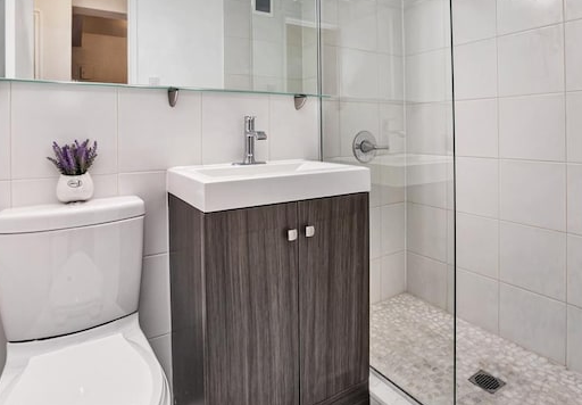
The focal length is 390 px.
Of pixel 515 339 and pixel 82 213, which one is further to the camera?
pixel 515 339

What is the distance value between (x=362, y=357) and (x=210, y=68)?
122cm

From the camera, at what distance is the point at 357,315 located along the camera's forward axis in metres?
1.41

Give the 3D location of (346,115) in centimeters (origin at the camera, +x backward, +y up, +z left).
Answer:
(-171, 38, -24)

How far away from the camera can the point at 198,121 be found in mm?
1498

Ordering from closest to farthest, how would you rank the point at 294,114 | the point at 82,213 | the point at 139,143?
the point at 82,213
the point at 139,143
the point at 294,114

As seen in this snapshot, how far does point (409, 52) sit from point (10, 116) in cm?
132

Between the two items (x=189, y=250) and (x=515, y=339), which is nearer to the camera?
(x=189, y=250)

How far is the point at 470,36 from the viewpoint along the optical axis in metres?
1.83

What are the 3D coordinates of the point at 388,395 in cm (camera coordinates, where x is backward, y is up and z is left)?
(-143, -70, -36)

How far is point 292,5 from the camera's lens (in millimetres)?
1755

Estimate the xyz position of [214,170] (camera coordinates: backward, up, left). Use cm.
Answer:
(-144, 12, 28)

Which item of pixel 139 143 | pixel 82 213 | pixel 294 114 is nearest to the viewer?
pixel 82 213

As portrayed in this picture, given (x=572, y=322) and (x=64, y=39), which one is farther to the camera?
(x=572, y=322)

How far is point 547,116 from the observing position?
157cm

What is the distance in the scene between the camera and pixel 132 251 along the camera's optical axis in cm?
128

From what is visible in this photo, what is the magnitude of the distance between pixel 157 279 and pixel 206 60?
2.76 ft

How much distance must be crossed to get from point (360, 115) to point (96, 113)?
1.00m

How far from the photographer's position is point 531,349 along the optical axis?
1.72 metres

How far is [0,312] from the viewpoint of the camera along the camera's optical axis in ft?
3.81

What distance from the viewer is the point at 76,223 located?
117 centimetres

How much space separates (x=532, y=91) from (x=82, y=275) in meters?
1.83

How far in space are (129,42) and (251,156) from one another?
1.90 feet
